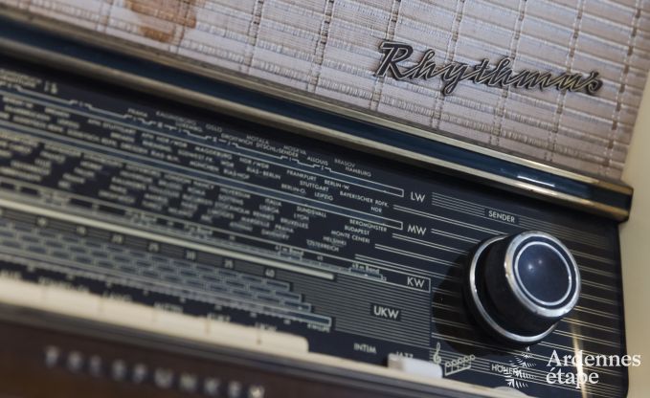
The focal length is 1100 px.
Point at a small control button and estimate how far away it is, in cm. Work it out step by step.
Pixel: (414, 366)
Endpoints: (389, 360), (441, 373)
Size in pixels = sqrt((441 - 389)**2 + (373 - 360)**2) = 54 px
True size ~ 2.1 cm
Distance = focal length * true size / size in pixels = 1100 * 2.1 / 54 = 42.8 cm
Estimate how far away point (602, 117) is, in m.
0.487
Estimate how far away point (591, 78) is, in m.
0.485
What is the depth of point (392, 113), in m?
0.462
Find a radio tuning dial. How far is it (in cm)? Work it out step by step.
Pixel: (522, 285)
Endpoints: (473, 314), (571, 255)
Size in pixels = sqrt((571 - 473)**2 + (314 - 255)**2) = 114 px
True size ~ 4.5 cm
Distance = focal length * true size / size in pixels = 1100 * 4.5 / 114 = 43.4 cm
